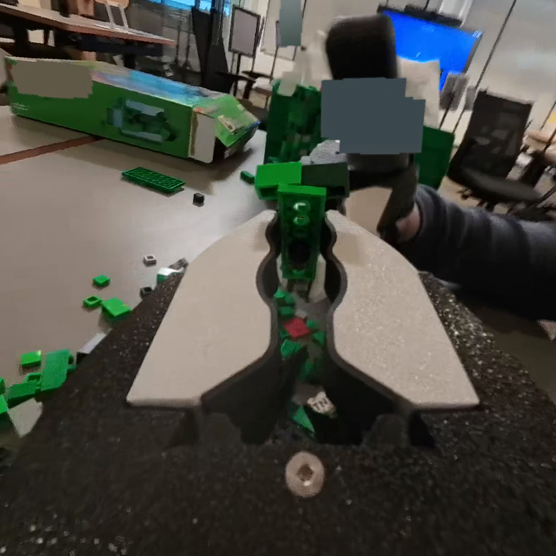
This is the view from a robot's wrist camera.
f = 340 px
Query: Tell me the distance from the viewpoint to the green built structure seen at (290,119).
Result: Around 37.4 centimetres.
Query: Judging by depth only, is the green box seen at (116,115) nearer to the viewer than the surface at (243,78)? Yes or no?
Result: yes
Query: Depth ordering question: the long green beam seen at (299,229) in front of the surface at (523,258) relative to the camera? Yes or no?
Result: yes
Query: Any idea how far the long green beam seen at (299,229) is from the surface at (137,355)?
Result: Around 6.9 centimetres, point to point.
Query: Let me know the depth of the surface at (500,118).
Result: Around 234.2 centimetres.
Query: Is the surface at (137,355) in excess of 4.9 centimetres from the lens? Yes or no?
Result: yes
